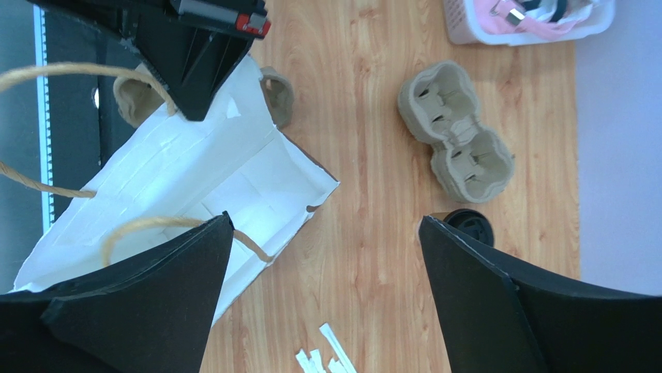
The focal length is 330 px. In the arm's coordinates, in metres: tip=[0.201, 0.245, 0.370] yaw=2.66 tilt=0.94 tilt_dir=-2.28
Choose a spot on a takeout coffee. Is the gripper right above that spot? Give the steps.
Takeout coffee: pixel (471, 224)
Where the gripper would land: (258, 202)
Offset right in the picture ≈ 0.281 m
Offset up in the picture ≈ -0.030 m
Picture right, in the arm's axes = (cos(yaw), sin(yaw)) = (cos(2.66), sin(2.66)) = (-0.886, 0.463)
Picture up, in the arm's axes = (-sin(yaw), cos(yaw)) = (-0.463, -0.886)
Move = offset right × picture right + offset up × picture up = 0.281 × (-0.886, 0.463) + (-0.030) × (-0.463, -0.886) = (-0.235, 0.157) m
Goal = tip + move = (0.201, 0.245) + (-0.235, 0.157) = (-0.034, 0.402) m
Distance to move = √((-0.235)² + 0.157²) = 0.283 m
Lined up (within 0.02 m)? 0.283 ≥ 0.02, so no
